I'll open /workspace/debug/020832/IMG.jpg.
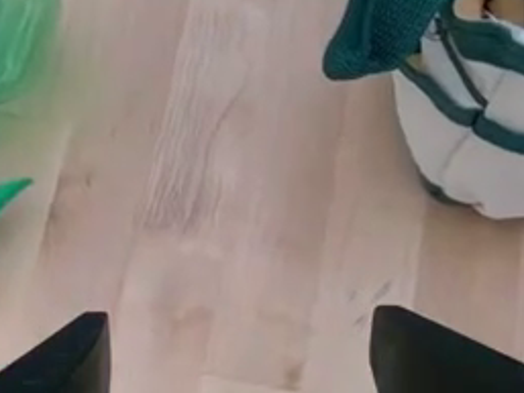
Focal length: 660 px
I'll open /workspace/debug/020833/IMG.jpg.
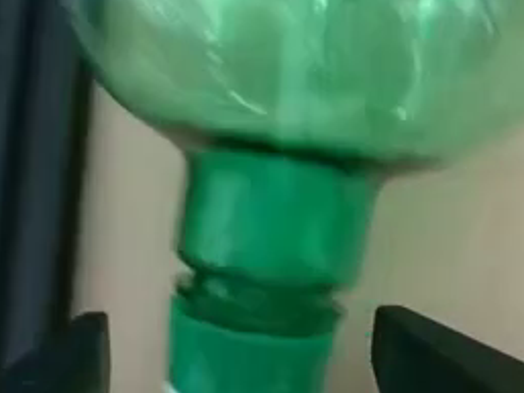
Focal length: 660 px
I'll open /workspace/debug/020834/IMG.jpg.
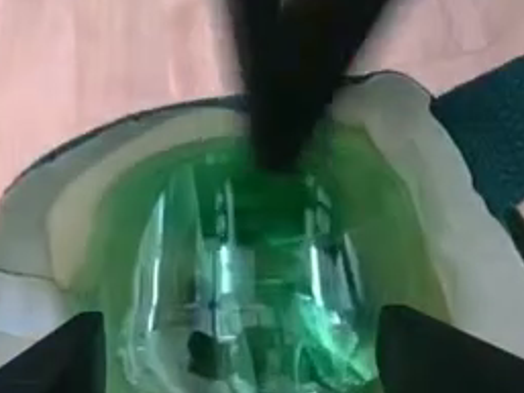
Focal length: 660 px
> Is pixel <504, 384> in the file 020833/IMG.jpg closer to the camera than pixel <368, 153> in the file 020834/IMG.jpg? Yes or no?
Yes.
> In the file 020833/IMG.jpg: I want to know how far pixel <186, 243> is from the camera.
~110 millimetres.
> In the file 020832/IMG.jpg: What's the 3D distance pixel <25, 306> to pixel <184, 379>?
~87 millimetres.
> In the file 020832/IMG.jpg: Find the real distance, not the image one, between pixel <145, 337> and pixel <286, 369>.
~69 millimetres.
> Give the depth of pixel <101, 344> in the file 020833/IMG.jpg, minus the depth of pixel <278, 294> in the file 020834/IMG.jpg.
-29 millimetres.
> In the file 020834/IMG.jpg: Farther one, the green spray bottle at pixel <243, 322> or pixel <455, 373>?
The green spray bottle at pixel <243, 322>.
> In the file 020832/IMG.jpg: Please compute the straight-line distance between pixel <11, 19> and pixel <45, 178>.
~82 millimetres.
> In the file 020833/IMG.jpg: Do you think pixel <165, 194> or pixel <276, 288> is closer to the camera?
Pixel <276, 288>.
